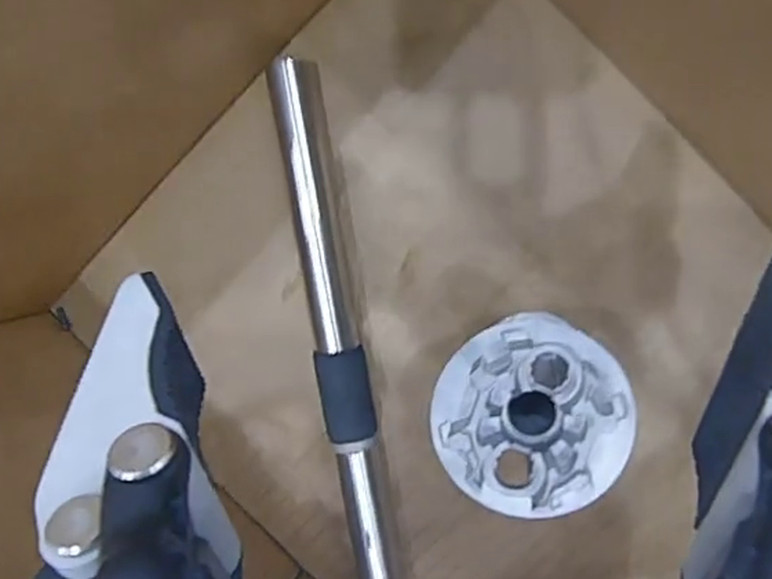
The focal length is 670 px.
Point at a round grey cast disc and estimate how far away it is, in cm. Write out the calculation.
Position in the image: (532, 407)
Edge pixels: (461, 347), (605, 492)
Size in the image = √((605 − 461)² + (492 − 347)²) = 204 px
Actual size ≈ 6.8 cm
Depth = focal length × actual size / size in the image = 670 × 6.8 / 204 = 22.3 cm
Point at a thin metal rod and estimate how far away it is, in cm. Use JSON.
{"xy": [299, 113], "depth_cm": 22.9}
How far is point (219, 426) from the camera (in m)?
0.253
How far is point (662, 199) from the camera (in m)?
0.233
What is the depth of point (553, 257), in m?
0.237
